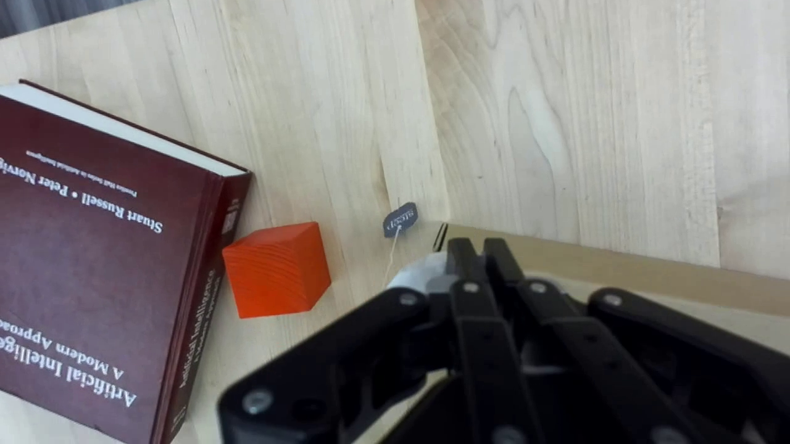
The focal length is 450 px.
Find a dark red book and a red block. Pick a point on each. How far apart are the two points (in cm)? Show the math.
Dark red book: at (121, 202), depth ≈ 31.7 cm
Red block: at (275, 259), depth ≈ 29.5 cm
Offset in the image plane ≈ 12.0 cm
Depth offset = 31.7 - 29.5 = 2.2 cm
Total distance = √(offset in the image plane² + depth offset²) = √(12.0² + 2.2²) = 12.2 cm
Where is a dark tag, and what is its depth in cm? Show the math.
Location: (402, 217)
Edges: (384, 230), (417, 209)
Size in pixels = √((417 - 384)² + (230 - 209)²) = 39 px
Physical size ≈ 2.9 cm
Distance = focal length × physical size / size in pixels = 450 × 2.9 / 39 = 33.5 cm
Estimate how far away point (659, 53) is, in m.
0.279
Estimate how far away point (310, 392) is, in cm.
8.7
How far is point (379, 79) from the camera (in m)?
0.308
